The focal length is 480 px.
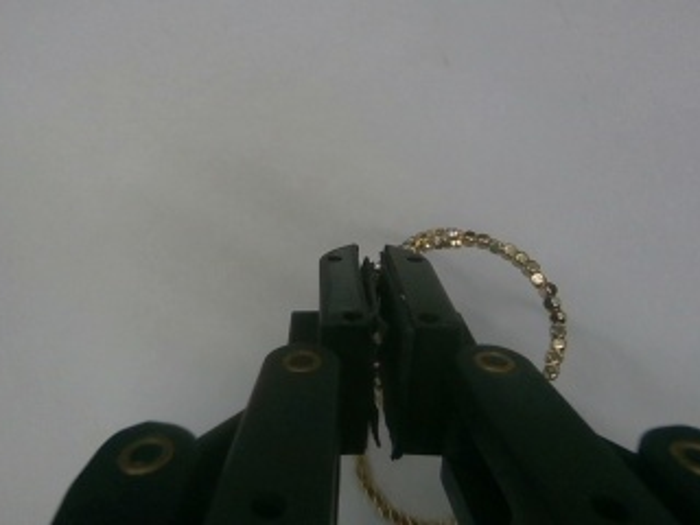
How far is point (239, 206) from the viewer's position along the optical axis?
0.18 metres

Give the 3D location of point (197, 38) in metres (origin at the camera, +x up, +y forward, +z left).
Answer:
(0.105, 0.218, 0.071)

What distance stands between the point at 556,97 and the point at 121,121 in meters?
0.18

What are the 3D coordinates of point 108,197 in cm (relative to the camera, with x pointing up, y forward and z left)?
(2.5, 18.1, 9.5)

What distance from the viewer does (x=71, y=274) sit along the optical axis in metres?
0.17

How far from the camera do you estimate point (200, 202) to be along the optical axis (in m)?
0.18

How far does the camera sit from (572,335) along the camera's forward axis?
6.13 inches

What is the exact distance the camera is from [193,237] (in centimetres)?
17.3

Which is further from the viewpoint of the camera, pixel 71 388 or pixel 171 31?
pixel 171 31

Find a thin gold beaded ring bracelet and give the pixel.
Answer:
[517, 285]

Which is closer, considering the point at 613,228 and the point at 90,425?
the point at 90,425

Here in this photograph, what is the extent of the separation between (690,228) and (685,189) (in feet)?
0.05

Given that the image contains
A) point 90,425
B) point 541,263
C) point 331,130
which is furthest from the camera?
point 331,130

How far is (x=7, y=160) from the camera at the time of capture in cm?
19.0

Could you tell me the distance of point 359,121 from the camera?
19.5 centimetres

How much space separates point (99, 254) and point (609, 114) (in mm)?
204

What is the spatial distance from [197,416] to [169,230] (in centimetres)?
7.0

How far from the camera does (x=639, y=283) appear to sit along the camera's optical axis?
16.3 centimetres
